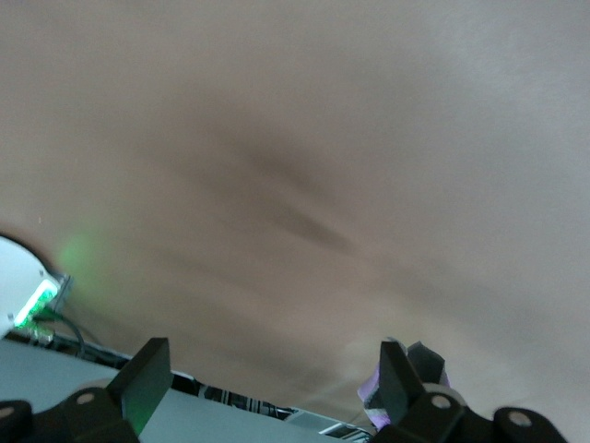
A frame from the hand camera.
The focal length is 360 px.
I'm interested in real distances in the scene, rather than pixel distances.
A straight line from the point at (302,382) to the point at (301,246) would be 0.426m long.
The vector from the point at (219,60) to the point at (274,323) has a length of 0.464m.
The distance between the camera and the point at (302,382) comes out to 0.814m.
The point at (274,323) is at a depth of 0.667m.
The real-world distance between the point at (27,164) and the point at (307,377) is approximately 0.654m.
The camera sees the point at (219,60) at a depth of 0.372m.
